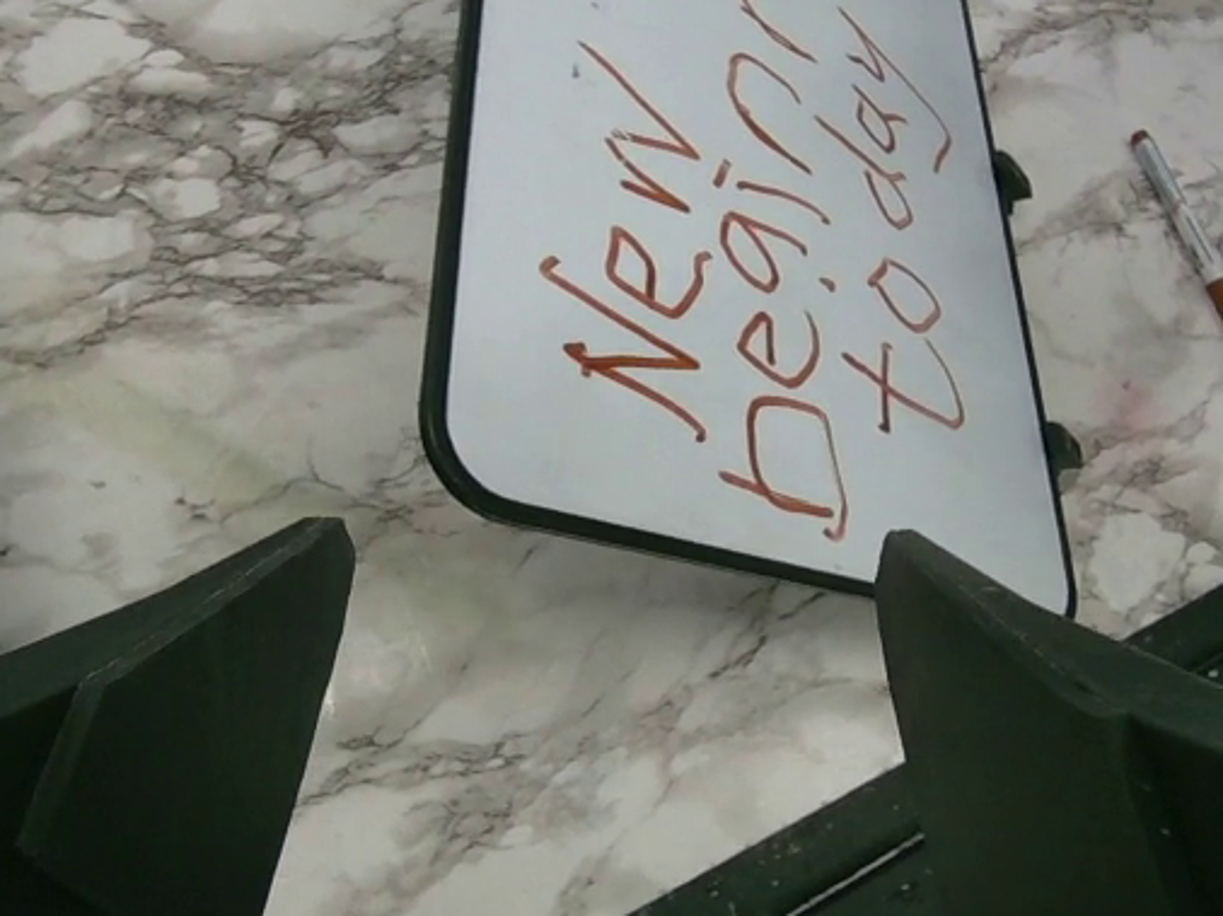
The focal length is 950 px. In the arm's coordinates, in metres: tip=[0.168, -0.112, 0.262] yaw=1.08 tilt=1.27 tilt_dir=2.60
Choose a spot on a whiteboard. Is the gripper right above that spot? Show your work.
Whiteboard: pixel (728, 334)
Where the gripper would land: (522, 715)
Gap right in the image ≈ 0.056 m
Gap up in the image ≈ 0.107 m
Image right, in the arm's axes = (cos(yaw), sin(yaw)) = (cos(1.08), sin(1.08)) = (0.471, 0.882)
Image up, in the arm's axes = (-sin(yaw), cos(yaw)) = (-0.882, 0.471)
Move = gap right × image right + gap up × image up = 0.056 × (0.471, 0.882) + 0.107 × (-0.882, 0.471) = (-0.068, 0.100) m
New position = tip + move = (0.168, -0.112) + (-0.068, 0.100) = (0.100, -0.012) m
Length of the move = √((-0.068)² + 0.100²) = 0.121 m
Lined up (within 0.02 m)? 0.121 ≥ 0.02, so no
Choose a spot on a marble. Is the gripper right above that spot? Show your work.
Marble: pixel (155, 64)
Where the gripper would land: (522, 715)
Gap right in the image ≈ -0.191 m
Gap up in the image ≈ 0.298 m
Image right, in the arm's axes = (cos(yaw), sin(yaw)) = (cos(1.08), sin(1.08)) = (0.471, 0.882)
Image up, in the arm's axes = (-sin(yaw), cos(yaw)) = (-0.882, 0.471)
Move = gap right × image right + gap up × image up = -0.191 × (0.471, 0.882) + 0.298 × (-0.882, 0.471) = (-0.353, -0.028) m
New position = tip + move = (0.168, -0.112) + (-0.353, -0.028) = (-0.185, -0.140) m
Length of the move = √((-0.353)² + (-0.028)²) = 0.354 m
Lined up (within 0.02 m)? 0.354 ≥ 0.02, so no
